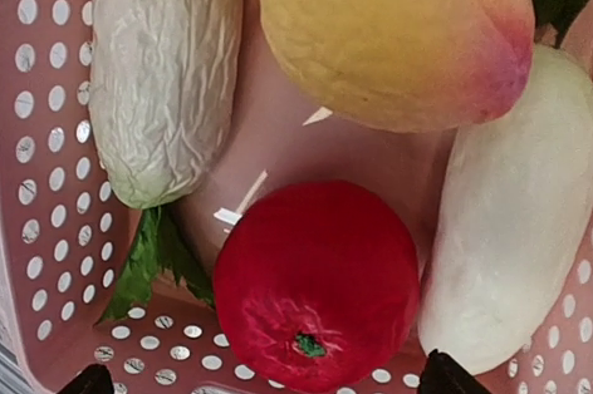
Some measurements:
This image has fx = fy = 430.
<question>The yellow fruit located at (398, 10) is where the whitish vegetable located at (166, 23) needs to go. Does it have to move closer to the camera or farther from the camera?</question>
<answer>Closer.</answer>
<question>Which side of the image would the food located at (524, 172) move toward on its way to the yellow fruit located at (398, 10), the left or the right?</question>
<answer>Left.</answer>
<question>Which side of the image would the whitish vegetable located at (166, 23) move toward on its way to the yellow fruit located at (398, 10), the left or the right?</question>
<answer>Right.</answer>
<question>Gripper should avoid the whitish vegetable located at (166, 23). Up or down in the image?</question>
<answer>Down.</answer>
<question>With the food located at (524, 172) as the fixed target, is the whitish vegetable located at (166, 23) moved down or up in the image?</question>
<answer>Down.</answer>
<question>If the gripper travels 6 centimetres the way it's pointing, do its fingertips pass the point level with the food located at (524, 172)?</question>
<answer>Yes.</answer>
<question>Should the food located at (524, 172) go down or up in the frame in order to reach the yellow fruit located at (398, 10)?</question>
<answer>Up.</answer>
